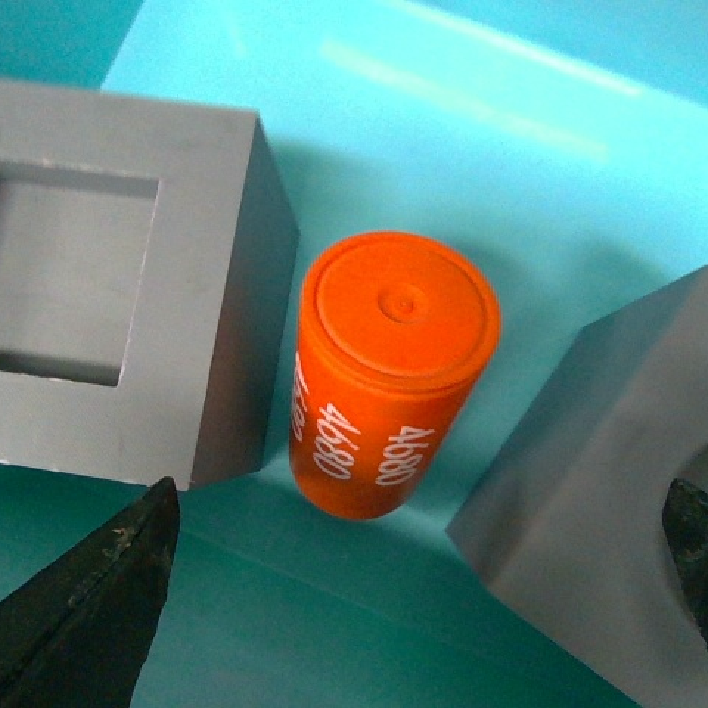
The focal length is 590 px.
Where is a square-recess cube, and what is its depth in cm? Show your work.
Pixel: (92, 247)
Opposite edges: (55, 469), (103, 94)
Apparent size = sqrt((103 - 55)^2 + (469 - 94)^2) = 378 px
Physical size ≈ 8.6 cm
Depth = focal length * physical size / apparent size = 590 * 8.6 / 378 = 13.4 cm
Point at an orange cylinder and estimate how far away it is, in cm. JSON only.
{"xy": [400, 316], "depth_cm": 11.2}
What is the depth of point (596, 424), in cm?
12.7
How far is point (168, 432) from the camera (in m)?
0.125
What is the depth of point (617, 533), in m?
0.123
